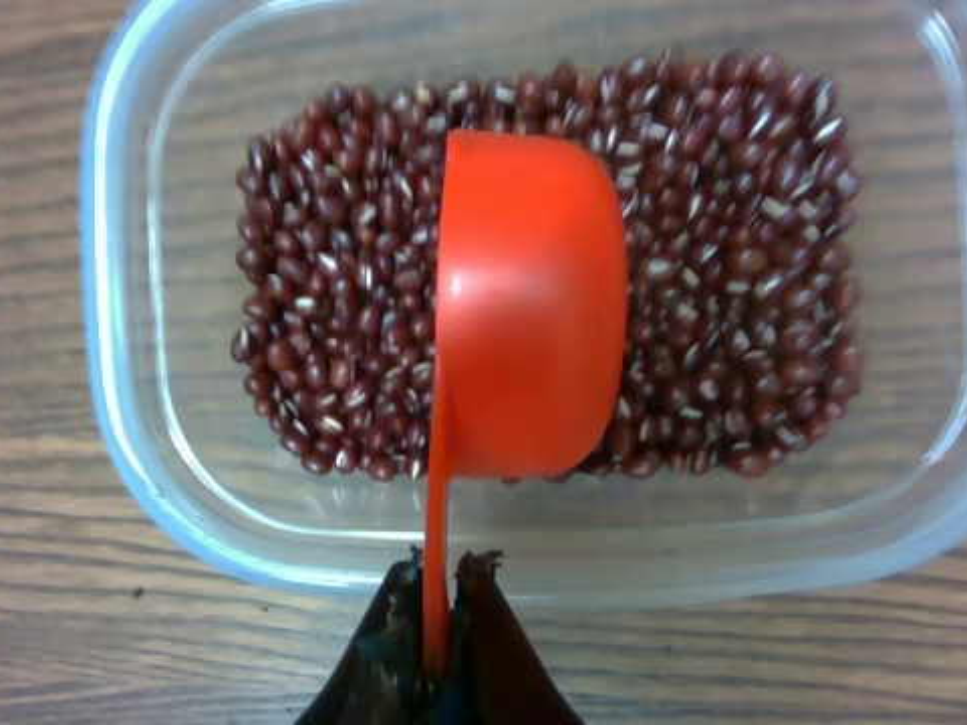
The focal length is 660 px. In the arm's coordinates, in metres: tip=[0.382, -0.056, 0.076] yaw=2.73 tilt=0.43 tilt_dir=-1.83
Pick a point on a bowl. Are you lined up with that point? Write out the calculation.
Bowl: at (941, 67)
Spot straight below the gripper: (477, 485)
Offset right in the picture ~ 0.120 m
Offset up in the picture ~ 0.112 m
Picture right, in the arm's axes = (cos(yaw), sin(yaw)) = (cos(2.73), sin(2.73)) = (-0.916, 0.400)
Picture up, in the arm's axes = (-sin(yaw), cos(yaw)) = (-0.400, -0.916)
Move = offset right * picture right + offset up * picture up = 0.120 * (-0.916, 0.400) + 0.112 * (-0.400, -0.916) = (-0.155, -0.055) m
New position = tip + move = (0.382, -0.056) + (-0.155, -0.055) = (0.227, -0.111) m
Length of the move = sqrt((-0.155)**2 + (-0.055)**2) = 0.164 m
Lined up (within 0.02 m)? 0.164 >= 0.02, so no
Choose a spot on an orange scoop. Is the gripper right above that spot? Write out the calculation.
Orange scoop: at (530, 284)
Spot straight below the gripper: (477, 485)
Offset right in the picture ~ 0.010 m
Offset up in the picture ~ 0.046 m
Picture right, in the arm's axes = (cos(yaw), sin(yaw)) = (cos(2.73), sin(2.73)) = (-0.916, 0.400)
Picture up, in the arm's axes = (-sin(yaw), cos(yaw)) = (-0.400, -0.916)
Move = offset right * picture right + offset up * picture up = 0.010 * (-0.916, 0.400) + 0.046 * (-0.400, -0.916) = (-0.028, -0.038) m
New position = tip + move = (0.382, -0.056) + (-0.028, -0.038) = (0.354, -0.094) m
Length of the move = sqrt((-0.028)**2 + (-0.038)**2) = 0.047 m
Lined up (within 0.02 m)? 0.047 >= 0.02, so no
